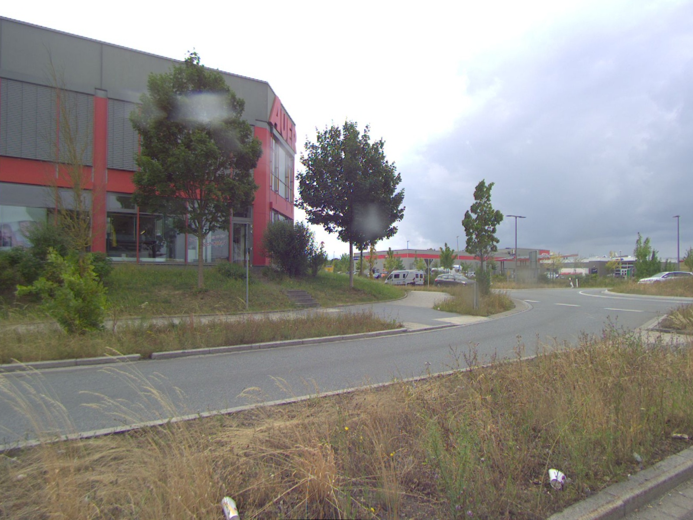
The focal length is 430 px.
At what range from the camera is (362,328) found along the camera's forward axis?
10.9m

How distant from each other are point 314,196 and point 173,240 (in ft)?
36.0

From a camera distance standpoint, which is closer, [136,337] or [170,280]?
[136,337]

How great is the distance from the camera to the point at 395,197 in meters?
20.7

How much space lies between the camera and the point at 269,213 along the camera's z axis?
26.0m

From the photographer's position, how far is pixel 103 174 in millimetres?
20655

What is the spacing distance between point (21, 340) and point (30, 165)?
14.9 m

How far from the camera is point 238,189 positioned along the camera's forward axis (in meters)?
16.1

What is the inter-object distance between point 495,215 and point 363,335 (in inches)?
601

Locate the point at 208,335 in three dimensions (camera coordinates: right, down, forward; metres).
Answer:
(-2.98, 1.56, 9.07)

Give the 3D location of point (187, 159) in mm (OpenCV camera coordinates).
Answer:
(-5680, -3446, 15006)

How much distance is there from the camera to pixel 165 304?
14.7 metres

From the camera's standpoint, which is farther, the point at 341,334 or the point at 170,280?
the point at 170,280

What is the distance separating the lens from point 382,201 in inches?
792

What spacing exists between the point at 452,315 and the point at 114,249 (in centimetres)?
1862

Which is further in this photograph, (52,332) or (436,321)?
(436,321)

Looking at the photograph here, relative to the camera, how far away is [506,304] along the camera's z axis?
17696mm

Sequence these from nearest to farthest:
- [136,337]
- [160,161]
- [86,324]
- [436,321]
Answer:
[86,324] < [136,337] < [436,321] < [160,161]

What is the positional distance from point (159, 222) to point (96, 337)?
1542 cm

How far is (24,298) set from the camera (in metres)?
13.2

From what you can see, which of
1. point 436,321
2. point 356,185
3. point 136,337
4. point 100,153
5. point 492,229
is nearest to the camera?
point 136,337

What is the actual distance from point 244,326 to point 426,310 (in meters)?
7.62

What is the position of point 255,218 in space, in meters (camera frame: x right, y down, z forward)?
(-5.37, -2.37, 24.95)
